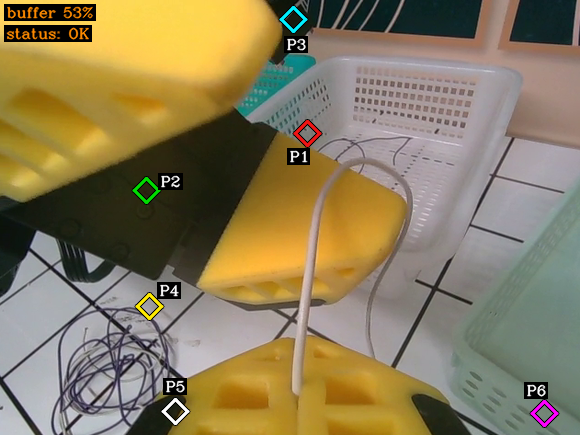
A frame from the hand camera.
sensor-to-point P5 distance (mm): 59
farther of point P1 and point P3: point P1
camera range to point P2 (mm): 113
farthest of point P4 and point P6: point P4
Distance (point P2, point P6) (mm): 225
